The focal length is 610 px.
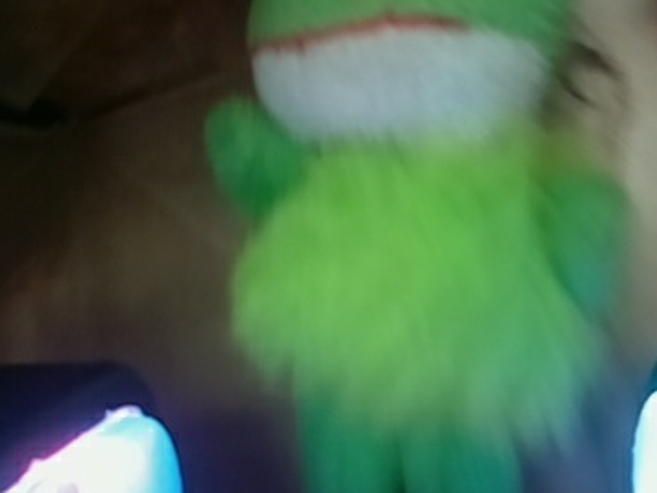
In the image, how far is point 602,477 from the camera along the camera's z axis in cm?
9.4

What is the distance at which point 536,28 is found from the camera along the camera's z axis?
0.084 metres

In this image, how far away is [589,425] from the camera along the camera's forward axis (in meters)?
0.095

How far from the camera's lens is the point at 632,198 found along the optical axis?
0.314ft

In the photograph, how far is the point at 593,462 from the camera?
0.310ft

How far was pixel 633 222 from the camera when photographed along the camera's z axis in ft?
0.313

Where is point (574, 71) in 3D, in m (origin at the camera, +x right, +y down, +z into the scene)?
(0.042, -0.030, 0.099)

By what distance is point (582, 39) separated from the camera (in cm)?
9.9

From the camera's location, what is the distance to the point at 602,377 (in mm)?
95

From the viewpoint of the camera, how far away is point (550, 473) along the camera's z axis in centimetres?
9.6
